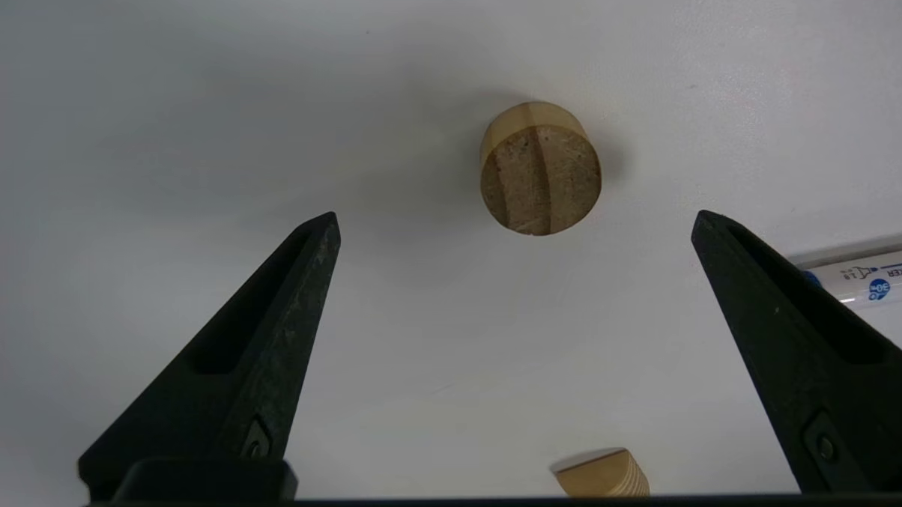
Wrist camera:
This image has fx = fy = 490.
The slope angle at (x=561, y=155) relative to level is 1°.
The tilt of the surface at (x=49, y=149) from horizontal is 0°.
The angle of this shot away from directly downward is 32°.
